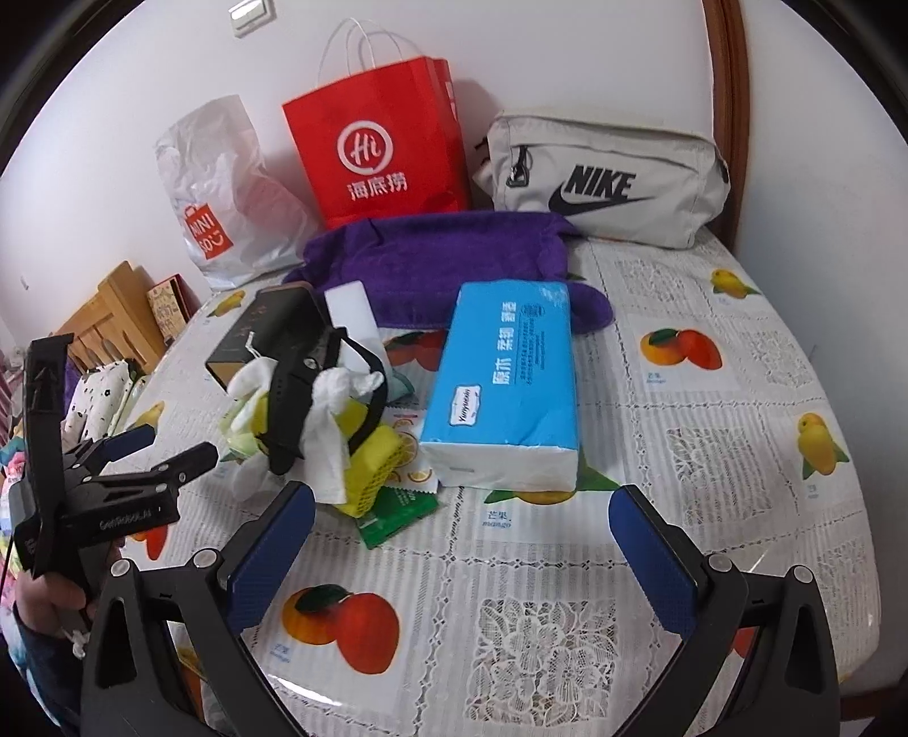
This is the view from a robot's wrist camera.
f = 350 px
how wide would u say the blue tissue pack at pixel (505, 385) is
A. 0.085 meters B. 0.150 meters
A
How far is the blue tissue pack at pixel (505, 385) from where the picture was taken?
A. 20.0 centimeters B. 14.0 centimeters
A
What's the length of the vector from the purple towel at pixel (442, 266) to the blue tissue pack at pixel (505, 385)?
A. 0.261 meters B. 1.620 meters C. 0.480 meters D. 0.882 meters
A
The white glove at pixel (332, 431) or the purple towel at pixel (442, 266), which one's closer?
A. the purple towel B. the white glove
B
